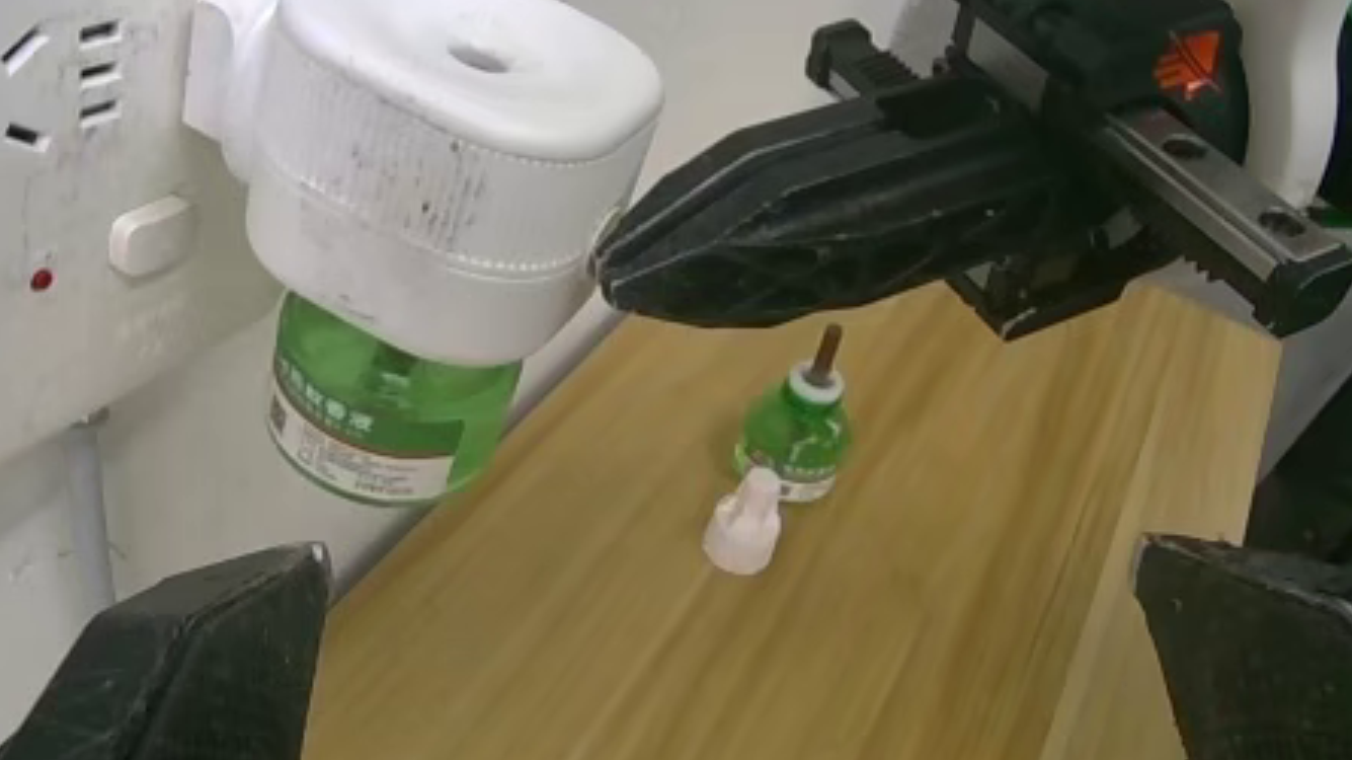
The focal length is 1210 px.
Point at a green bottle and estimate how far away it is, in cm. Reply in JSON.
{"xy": [387, 430], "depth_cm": 20.0}
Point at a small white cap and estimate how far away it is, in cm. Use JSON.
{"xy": [745, 524], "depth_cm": 45.2}
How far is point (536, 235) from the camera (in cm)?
17.3
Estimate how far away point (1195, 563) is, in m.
0.096
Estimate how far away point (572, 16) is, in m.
0.192
